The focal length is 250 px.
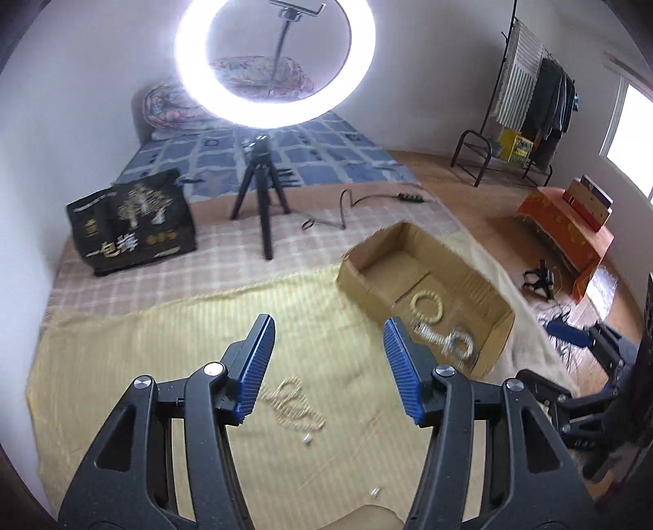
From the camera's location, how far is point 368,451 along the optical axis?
22.4 cm

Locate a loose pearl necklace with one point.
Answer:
(296,404)

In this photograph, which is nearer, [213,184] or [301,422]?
[301,422]

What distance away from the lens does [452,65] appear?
1328 millimetres

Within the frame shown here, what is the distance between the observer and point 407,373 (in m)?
0.079

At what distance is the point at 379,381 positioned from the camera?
0.290 meters

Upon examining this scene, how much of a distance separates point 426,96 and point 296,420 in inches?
81.63

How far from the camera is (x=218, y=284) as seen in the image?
14.33 inches

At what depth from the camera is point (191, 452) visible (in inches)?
1.54

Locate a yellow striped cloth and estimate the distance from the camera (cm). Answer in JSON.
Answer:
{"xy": [143, 367], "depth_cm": 24.4}

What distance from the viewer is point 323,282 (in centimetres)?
39.0

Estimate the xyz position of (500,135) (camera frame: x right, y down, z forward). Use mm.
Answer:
(1502, -1055, 1607)

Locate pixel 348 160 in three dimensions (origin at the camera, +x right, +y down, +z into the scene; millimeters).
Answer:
(70, -321, 790)

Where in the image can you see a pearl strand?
(445, 341)

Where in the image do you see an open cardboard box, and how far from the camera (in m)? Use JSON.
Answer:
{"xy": [425, 281], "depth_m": 0.418}

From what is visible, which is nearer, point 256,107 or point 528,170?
point 256,107

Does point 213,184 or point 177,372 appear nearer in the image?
point 177,372

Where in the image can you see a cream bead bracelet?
(427, 308)

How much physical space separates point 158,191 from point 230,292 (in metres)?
0.202

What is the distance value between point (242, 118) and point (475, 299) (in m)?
0.465

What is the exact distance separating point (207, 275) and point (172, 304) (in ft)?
0.253

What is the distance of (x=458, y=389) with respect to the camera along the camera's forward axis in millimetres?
63
